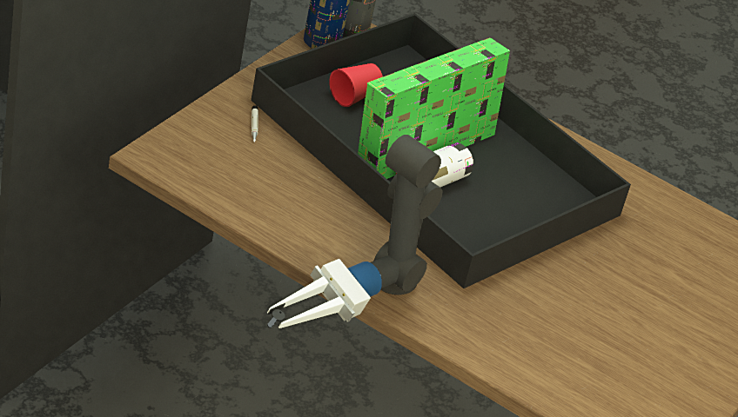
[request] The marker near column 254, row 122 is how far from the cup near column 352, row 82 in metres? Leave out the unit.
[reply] 0.20
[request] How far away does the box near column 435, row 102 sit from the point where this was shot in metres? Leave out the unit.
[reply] 3.55
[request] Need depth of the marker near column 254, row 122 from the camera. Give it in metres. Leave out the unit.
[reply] 3.63
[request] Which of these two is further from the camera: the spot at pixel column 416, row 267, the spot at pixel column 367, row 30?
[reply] spot at pixel column 367, row 30
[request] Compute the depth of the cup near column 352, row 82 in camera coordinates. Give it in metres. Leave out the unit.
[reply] 3.68
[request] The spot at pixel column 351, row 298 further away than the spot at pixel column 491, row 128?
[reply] Nope
